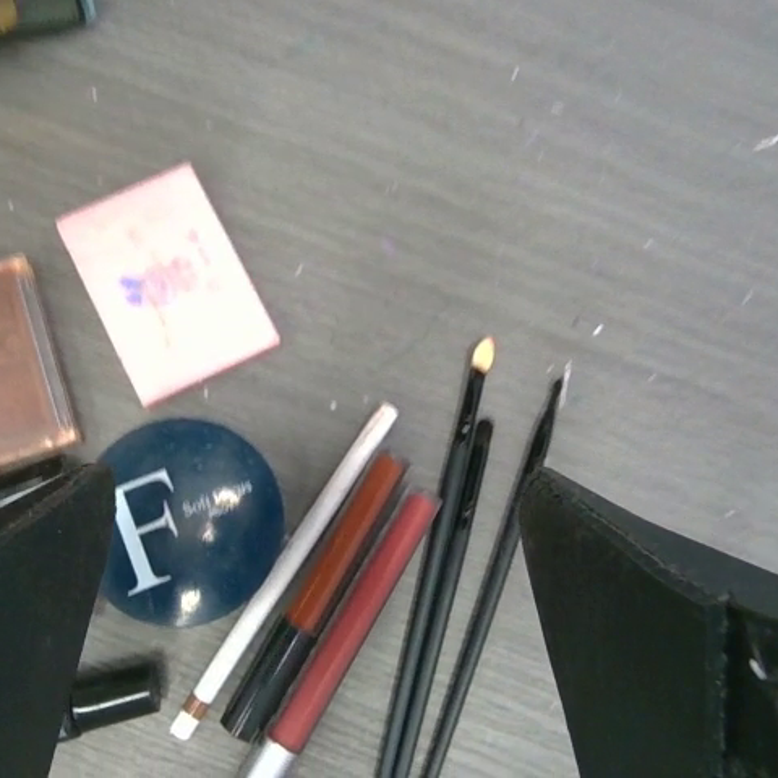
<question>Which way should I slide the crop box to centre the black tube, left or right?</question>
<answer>Left.</answer>
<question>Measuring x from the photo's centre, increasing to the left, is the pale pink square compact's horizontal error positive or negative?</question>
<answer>Positive.</answer>
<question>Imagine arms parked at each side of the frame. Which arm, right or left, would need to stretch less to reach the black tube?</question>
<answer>Left.</answer>
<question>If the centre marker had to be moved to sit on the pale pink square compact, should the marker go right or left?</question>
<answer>Left.</answer>
